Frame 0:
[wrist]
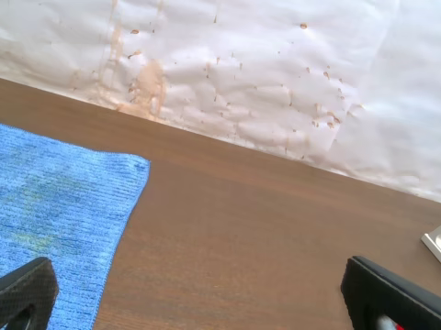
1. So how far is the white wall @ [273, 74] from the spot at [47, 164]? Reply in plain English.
Just about 41.8 cm.
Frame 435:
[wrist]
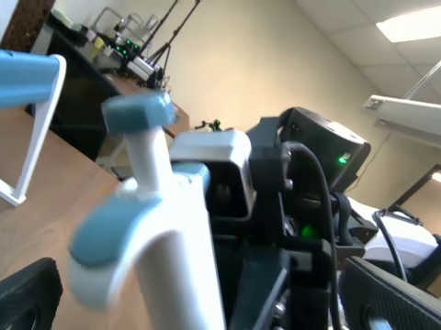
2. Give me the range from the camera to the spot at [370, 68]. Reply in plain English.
Close to 395.8 cm.
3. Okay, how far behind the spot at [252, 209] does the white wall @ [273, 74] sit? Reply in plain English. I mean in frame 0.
12.9 cm, approximately.
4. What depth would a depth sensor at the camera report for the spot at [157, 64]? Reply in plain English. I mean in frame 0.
Approximately 55.9 cm.
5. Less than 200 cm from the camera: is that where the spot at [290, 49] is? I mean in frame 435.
No
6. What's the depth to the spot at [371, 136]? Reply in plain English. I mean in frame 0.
63.3 cm, roughly.
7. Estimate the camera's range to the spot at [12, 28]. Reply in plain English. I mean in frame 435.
It's about 79.0 cm away.
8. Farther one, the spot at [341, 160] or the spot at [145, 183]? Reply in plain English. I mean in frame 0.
I think the spot at [341, 160].
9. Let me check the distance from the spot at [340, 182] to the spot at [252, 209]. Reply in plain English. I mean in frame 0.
About 26.7 cm, straight-line.
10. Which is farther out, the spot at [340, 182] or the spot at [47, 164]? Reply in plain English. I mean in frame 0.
The more distant is the spot at [340, 182].
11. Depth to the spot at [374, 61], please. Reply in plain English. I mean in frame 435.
Approximately 381.9 cm.
